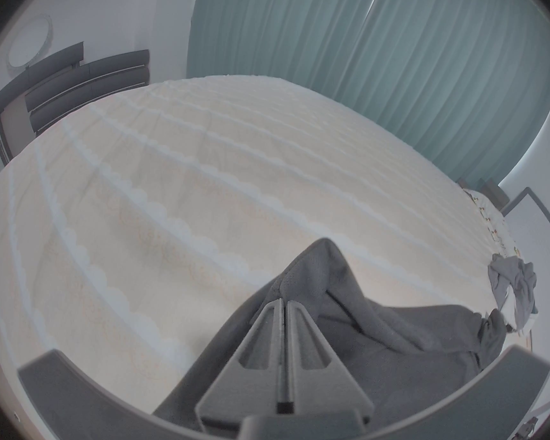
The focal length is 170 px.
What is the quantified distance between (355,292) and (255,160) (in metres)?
0.184

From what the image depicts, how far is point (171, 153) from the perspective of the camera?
0.177 metres

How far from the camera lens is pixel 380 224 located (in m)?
0.194

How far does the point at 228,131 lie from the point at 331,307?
270 millimetres

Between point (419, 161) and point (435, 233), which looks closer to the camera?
point (435, 233)

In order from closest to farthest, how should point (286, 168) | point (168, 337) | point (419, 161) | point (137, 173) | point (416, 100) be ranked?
point (168, 337) < point (137, 173) < point (286, 168) < point (419, 161) < point (416, 100)

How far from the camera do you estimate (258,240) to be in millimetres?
138

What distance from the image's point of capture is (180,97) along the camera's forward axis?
302 mm

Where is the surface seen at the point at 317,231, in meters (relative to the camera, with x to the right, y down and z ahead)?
(0.042, 0.012, 0.159)

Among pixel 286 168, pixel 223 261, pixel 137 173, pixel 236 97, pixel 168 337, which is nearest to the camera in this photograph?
pixel 168 337

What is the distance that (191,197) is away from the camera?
14.7 cm

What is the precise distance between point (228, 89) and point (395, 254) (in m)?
0.572

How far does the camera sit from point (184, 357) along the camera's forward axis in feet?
0.246

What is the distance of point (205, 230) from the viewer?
5.16 inches

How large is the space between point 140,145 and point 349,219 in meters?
0.285

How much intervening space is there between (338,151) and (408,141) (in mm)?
1223

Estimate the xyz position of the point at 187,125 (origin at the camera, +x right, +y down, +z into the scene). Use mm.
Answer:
(-141, -149, 225)

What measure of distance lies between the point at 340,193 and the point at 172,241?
19.8 centimetres

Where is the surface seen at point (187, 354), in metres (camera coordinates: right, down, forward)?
(-0.054, 0.081, 0.077)

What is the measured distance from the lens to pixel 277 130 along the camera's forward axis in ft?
0.927

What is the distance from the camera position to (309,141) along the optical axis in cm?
28.7

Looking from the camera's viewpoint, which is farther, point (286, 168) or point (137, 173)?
point (286, 168)

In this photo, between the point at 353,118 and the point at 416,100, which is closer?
the point at 353,118
